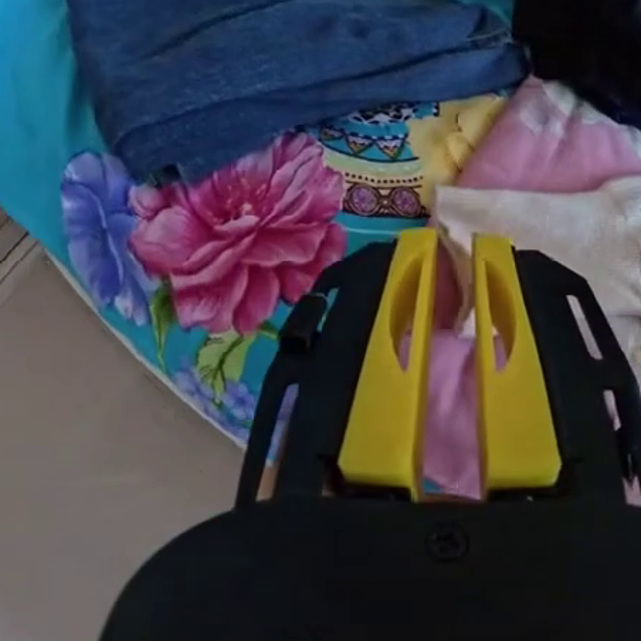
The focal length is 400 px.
The spot at (x=470, y=77) closer than 50 cm to the lens? -> Yes
Using depth, how far is the spot at (x=419, y=16) from the spot at (x=393, y=522) (cm)? -> Roughly 35.8 cm.
Tell me if the spot at (x=419, y=16) is nearer to the camera than 60 cm. -> Yes
What distance separates the spot at (x=339, y=63) from the camera (cm)? -> Roughly 25.0 cm.
Guess how far the spot at (x=393, y=522) is from the lens. Report lengths in cm. -> That's 5.6 cm.
Can you tell me whether the spot at (x=366, y=576) or the spot at (x=311, y=40) is closer to the camera? -> It's the spot at (x=366, y=576).
Checking: how far is the spot at (x=366, y=214) from my camera right now (cm)? -> The depth is 26.6 cm.
